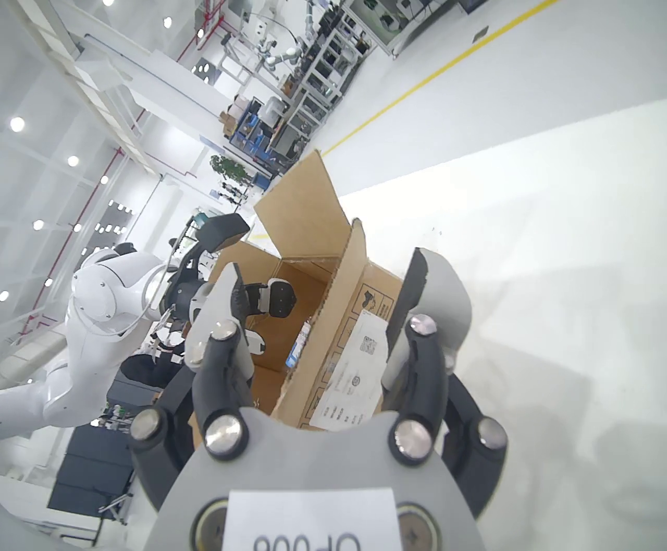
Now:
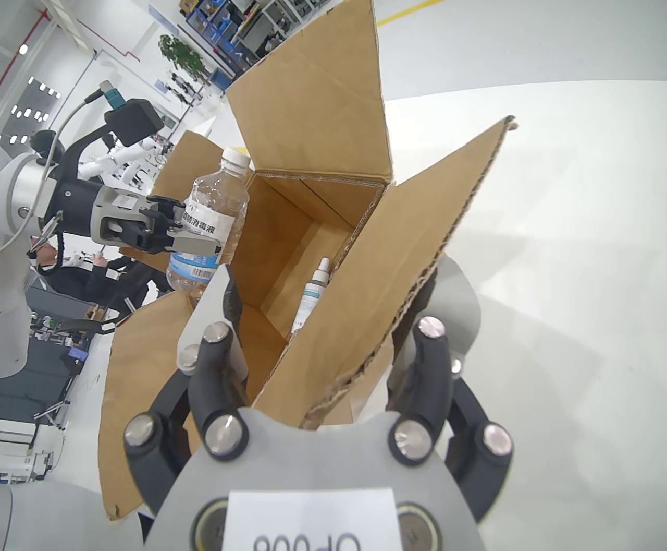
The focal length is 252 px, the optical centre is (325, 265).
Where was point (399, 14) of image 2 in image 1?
[397, 100]
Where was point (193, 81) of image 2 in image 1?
[239, 186]
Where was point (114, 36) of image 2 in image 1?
[175, 162]
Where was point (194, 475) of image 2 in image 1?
on the gripper
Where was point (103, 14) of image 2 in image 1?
[165, 146]
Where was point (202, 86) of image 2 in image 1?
[246, 188]
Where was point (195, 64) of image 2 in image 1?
[239, 173]
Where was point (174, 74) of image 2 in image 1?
[224, 183]
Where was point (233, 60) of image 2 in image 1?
[269, 164]
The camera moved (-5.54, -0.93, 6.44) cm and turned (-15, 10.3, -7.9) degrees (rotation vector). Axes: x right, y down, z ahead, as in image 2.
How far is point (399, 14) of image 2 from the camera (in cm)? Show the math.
In image 1: (397, 100)
Lens distortion: too large to triangulate
Depth ≈ 195.7 cm
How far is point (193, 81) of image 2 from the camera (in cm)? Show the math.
In image 1: (239, 186)
Lens distortion: too large to triangulate
Depth ≈ 537.8 cm
